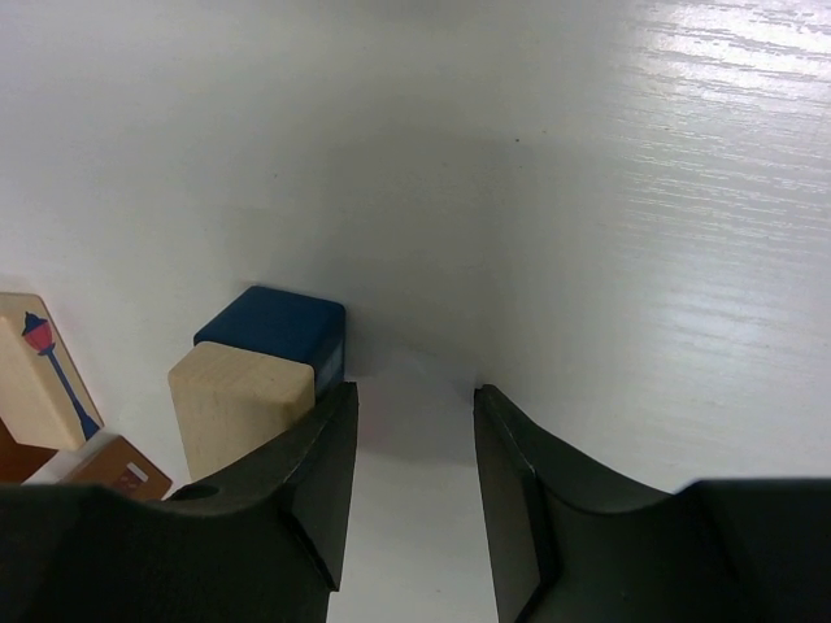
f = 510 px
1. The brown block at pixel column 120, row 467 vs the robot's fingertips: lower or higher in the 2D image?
Lower
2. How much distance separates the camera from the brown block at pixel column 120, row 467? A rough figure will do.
199 millimetres
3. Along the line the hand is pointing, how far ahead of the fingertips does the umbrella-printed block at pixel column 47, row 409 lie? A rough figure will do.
13 millimetres
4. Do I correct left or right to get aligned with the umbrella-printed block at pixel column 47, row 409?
Left
